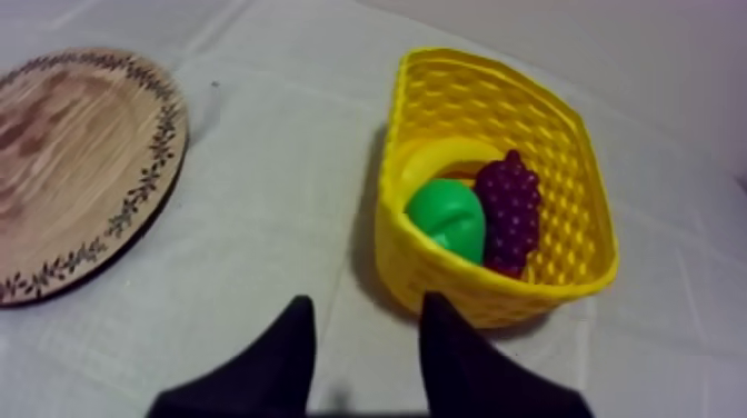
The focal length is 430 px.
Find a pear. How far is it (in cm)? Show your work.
Position in the image: (447, 217)
Edges: (417, 191), (485, 237)
Span in pixels = √((485 - 417)² + (237 - 191)²) = 82 px
Actual span ≈ 6.2 cm
Depth = focal length · actual span / span in pixels = 430 · 6.2 / 82 = 32.5 cm
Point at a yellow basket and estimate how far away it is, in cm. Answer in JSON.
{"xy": [446, 277], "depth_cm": 24.4}
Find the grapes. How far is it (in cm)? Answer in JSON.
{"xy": [511, 211], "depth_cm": 34.8}
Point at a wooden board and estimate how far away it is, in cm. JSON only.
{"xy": [67, 167], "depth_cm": 30.1}
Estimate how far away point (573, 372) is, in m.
0.326
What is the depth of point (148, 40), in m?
0.414
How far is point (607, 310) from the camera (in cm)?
37.3
